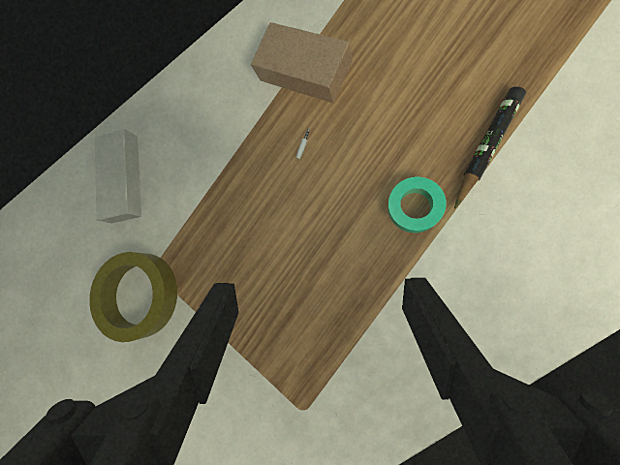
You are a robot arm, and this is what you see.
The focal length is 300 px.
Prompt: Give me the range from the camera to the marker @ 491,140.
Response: 301 mm

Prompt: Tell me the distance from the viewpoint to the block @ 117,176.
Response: 389 mm

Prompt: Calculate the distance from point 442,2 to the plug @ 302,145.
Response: 232 mm

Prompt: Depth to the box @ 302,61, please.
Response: 342 mm

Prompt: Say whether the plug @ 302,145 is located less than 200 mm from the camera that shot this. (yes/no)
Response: no

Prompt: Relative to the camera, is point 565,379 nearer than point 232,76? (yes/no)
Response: no

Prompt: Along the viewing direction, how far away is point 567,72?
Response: 310 mm

